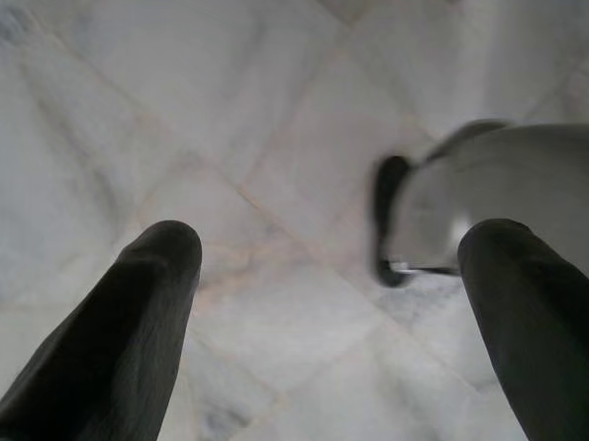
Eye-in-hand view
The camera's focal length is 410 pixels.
Operator: what is distance of the pale floor tiles at 231,103 to the camera
I need it in inches. Answer in JSON.
Robot: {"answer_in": 22.7}
Operator: what is distance of pixel 266,279 to the camera
I need it in inches. Answer in JSON.
Robot: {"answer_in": 24.0}
Operator: what is distance of pixel 263,211 to the camera
I need it in inches. Answer in JSON.
Robot: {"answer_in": 23.4}
